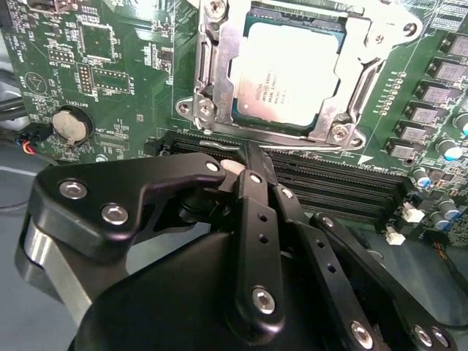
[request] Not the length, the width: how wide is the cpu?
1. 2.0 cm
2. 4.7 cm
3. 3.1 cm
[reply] 2. 4.7 cm
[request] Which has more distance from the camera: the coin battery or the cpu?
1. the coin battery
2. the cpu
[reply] 1. the coin battery
